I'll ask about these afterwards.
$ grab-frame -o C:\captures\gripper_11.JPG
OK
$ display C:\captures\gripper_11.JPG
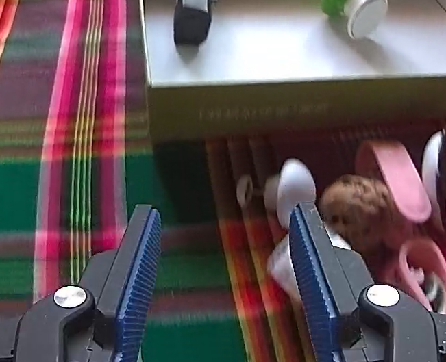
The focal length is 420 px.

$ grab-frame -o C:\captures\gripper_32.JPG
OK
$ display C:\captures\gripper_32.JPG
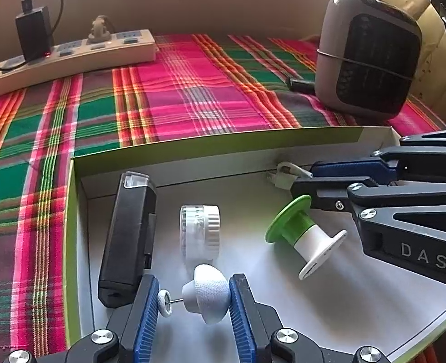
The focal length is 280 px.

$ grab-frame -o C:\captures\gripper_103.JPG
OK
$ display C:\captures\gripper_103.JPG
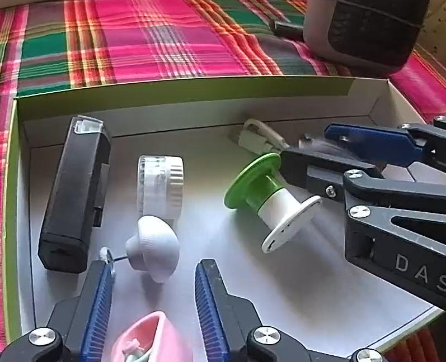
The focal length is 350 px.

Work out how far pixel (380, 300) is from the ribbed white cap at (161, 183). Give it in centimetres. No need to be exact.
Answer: 12
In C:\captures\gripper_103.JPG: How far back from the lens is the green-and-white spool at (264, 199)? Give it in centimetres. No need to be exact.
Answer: 15
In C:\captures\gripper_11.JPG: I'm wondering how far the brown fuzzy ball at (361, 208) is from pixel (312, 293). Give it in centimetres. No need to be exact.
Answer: 7
